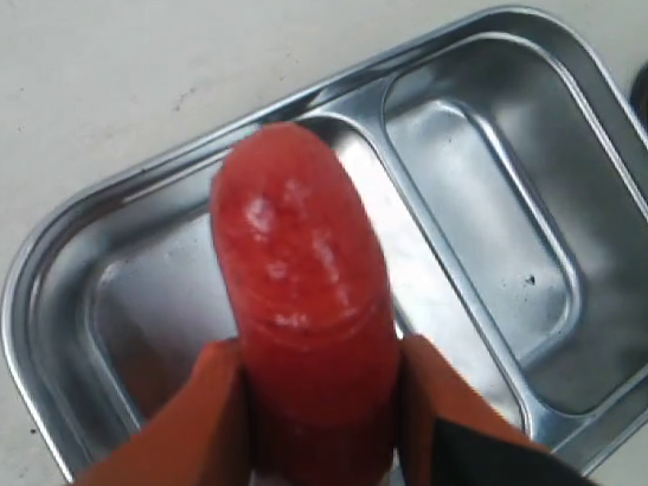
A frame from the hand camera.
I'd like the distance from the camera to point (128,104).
It's roughly 227 millimeters from the lens.
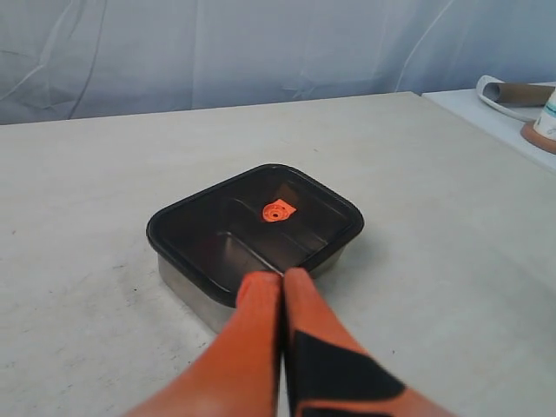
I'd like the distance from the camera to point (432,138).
It's roughly 883 millimeters from the lens.
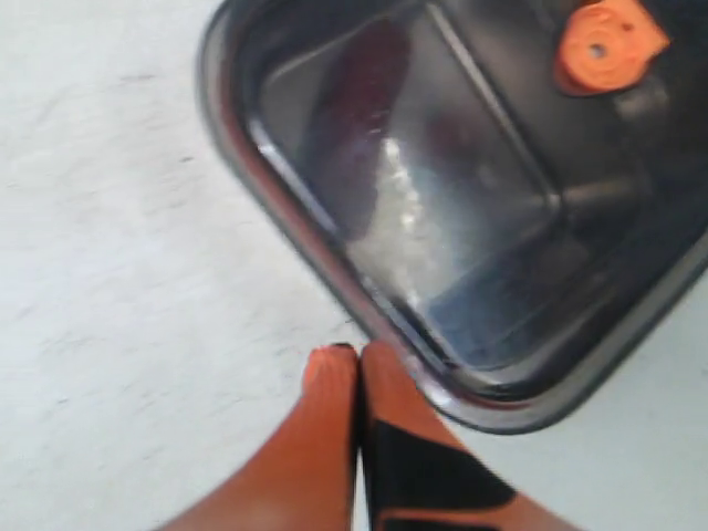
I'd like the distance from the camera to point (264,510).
It's roughly 61 millimeters from the lens.
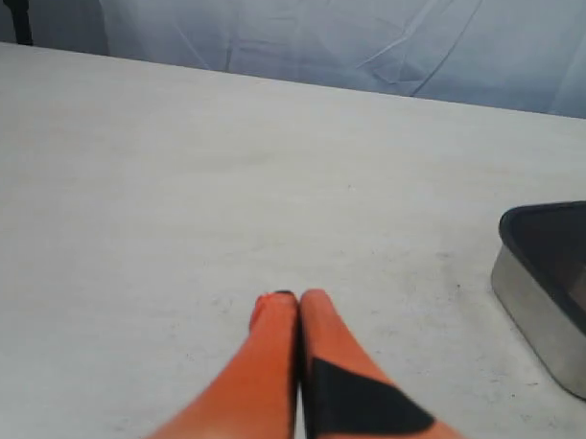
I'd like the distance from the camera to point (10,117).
It's roughly 511 millimeters from the lens.
